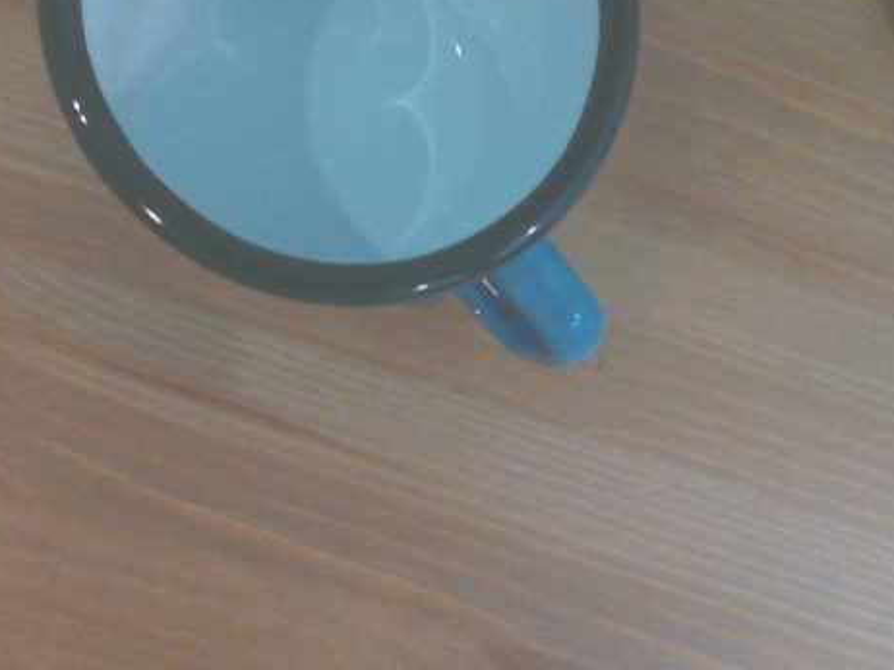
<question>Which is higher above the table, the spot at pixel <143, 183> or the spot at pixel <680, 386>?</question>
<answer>The spot at pixel <143, 183>.</answer>
